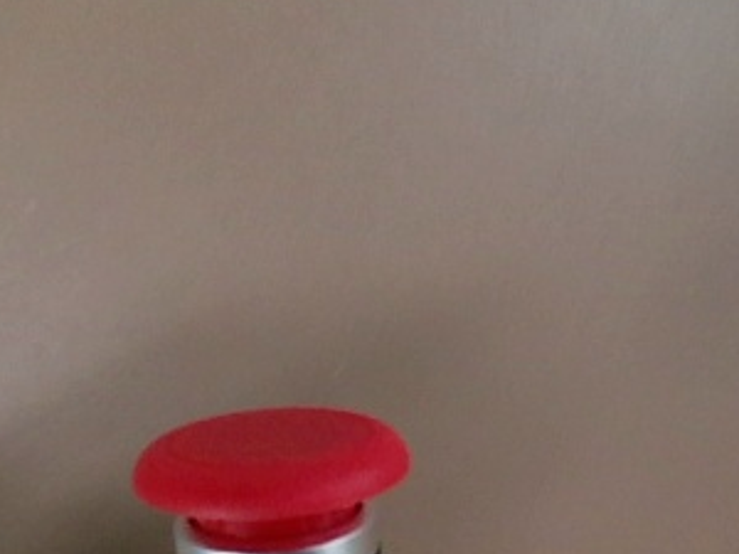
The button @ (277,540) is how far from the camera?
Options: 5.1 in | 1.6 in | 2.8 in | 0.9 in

5.1 in

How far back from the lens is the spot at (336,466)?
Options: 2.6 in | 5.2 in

5.2 in

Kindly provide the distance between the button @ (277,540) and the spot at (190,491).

0.5 in

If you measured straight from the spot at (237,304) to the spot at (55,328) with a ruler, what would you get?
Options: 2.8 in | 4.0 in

2.8 in

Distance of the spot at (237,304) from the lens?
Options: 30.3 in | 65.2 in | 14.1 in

14.1 in

